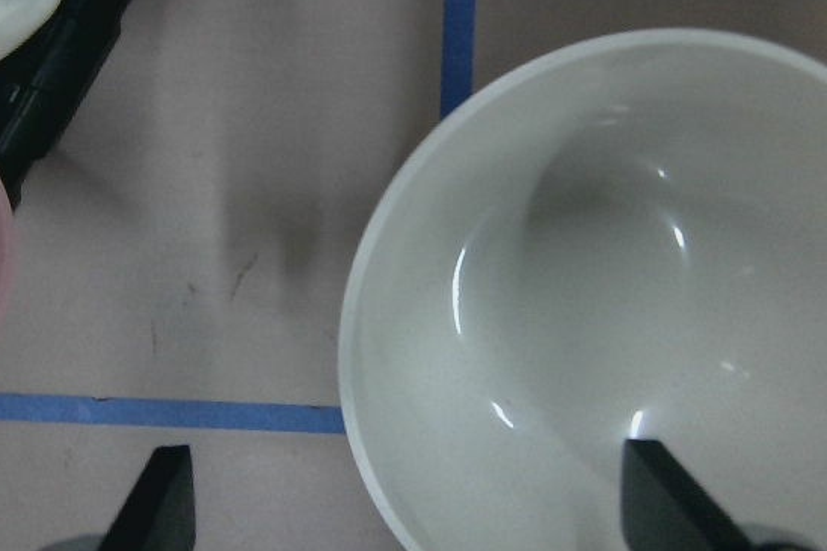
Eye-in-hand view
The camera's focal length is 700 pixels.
Right now, the bowl at (590, 270) is one hundred four millimetres from the gripper tips.
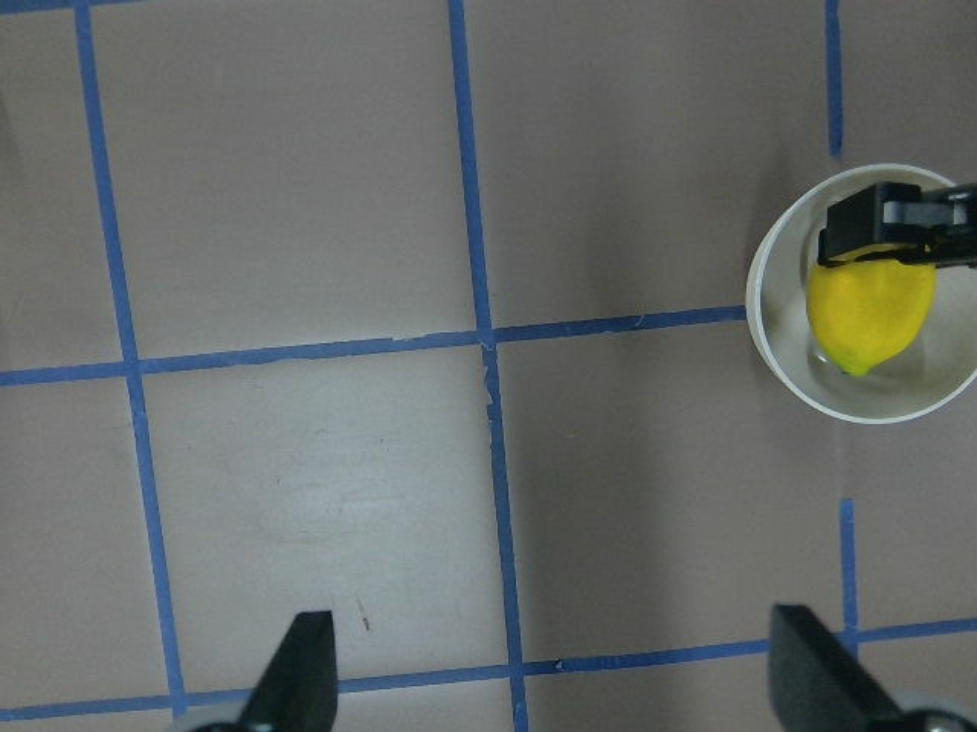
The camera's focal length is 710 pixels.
Right now, the lemon at (866, 305) is three hundred forty-six millimetres from the gripper tips.
